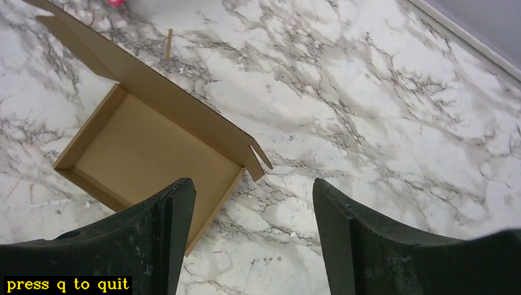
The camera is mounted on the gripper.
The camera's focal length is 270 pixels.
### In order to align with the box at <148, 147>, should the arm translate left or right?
left

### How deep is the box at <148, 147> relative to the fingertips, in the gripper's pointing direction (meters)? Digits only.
0.154

